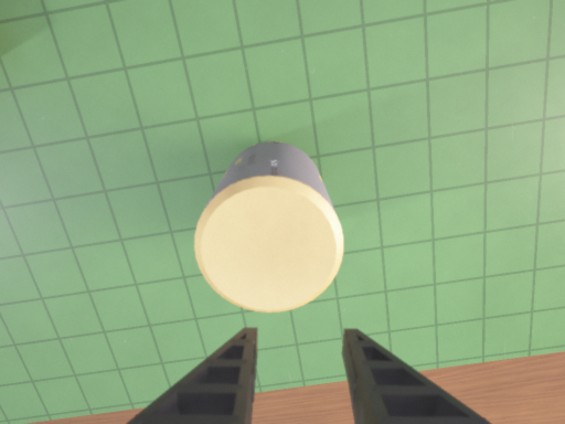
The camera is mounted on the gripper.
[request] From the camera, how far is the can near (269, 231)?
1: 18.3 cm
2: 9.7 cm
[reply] 1
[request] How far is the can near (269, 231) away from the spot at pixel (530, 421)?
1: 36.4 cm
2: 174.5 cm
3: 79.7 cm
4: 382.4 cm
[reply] 1
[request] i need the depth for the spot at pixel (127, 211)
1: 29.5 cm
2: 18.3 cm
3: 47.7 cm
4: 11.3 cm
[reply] 1
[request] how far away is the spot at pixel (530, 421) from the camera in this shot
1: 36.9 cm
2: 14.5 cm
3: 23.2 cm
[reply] 1
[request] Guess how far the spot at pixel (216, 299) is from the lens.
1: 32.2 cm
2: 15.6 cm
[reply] 1
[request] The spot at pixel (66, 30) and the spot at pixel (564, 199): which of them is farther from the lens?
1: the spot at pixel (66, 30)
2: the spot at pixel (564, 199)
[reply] 2
